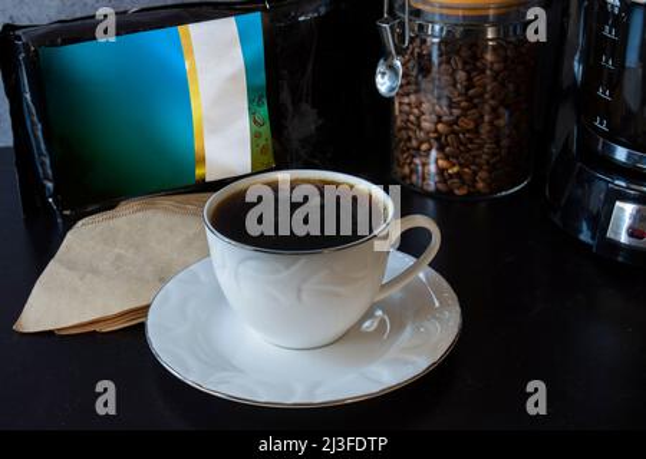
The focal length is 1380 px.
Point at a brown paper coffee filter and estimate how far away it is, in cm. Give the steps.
Location: (115, 266)
Edges: (16, 330), (208, 195)
Span in pixels = sqrt((208 - 16)^2 + (330 - 195)^2) = 235 px
Physical span: about 12.8 cm
Distance = focal length * physical span / span in pixels = 1380 * 12.8 / 235 = 75.2 cm
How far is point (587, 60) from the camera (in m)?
0.76
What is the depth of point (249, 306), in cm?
65.5
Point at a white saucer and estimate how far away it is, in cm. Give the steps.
Location: (302, 372)
Edges: (150, 343), (457, 337)
Span in pixels = sqrt((457 - 150)^2 + (343 - 337)^2) = 307 px
Physical span: about 14.8 cm
Distance = focal length * physical span / span in pixels = 1380 * 14.8 / 307 = 66.5 cm
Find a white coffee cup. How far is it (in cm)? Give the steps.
Location: (310, 274)
Edges: (221, 286), (437, 251)
Span in pixels = sqrt((437 - 221)^2 + (286 - 251)^2) = 219 px
Physical span: about 10.2 cm
Distance = focal length * physical span / span in pixels = 1380 * 10.2 / 219 = 64.3 cm
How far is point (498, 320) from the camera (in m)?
0.71
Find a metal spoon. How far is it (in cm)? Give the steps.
Location: (389, 62)
Edges: (388, 16), (389, 96)
Span in pixels = sqrt((389 - 388)^2 + (96 - 16)^2) = 80 px
Physical span: about 4.7 cm
Distance = focal length * physical span / span in pixels = 1380 * 4.7 / 80 = 81.1 cm
